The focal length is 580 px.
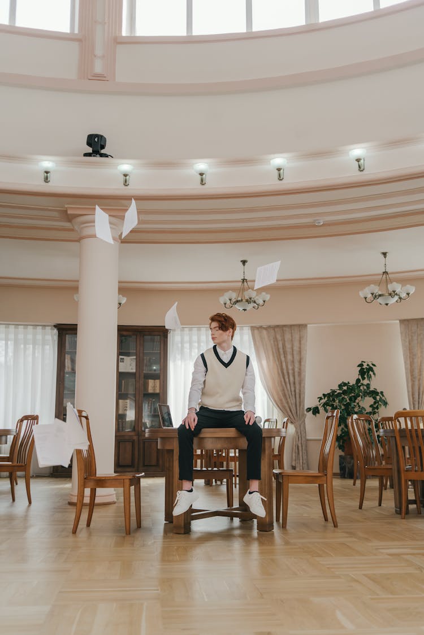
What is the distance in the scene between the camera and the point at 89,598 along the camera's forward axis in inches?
96.1

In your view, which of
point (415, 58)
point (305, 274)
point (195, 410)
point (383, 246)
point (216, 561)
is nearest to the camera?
point (216, 561)

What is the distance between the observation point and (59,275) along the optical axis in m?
9.25

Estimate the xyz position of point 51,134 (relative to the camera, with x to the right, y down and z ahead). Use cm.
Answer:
(-158, -181, 576)

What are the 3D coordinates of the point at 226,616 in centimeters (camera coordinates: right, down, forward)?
(5, 113, 220)

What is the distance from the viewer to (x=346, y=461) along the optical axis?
29.9 ft

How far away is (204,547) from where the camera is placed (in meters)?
3.55

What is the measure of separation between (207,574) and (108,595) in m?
0.55

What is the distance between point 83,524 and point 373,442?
3086 mm

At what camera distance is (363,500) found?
5883mm

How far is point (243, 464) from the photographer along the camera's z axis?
454cm

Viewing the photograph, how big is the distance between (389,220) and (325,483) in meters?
3.35

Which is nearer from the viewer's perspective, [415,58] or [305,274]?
[415,58]

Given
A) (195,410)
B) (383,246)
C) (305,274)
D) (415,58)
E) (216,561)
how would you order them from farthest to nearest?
(305,274) → (383,246) → (415,58) → (195,410) → (216,561)

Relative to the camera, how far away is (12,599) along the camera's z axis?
2436mm

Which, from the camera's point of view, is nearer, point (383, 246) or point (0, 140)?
point (0, 140)

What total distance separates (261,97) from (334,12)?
4.34ft

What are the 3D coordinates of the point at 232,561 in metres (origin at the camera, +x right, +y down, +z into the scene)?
(0.11, 1.31, 3.13)

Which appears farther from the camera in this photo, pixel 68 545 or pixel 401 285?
pixel 401 285

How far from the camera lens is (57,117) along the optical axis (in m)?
5.78

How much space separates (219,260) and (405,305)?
3.25m

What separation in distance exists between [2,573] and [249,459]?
1675 mm

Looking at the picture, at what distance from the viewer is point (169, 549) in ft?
11.4
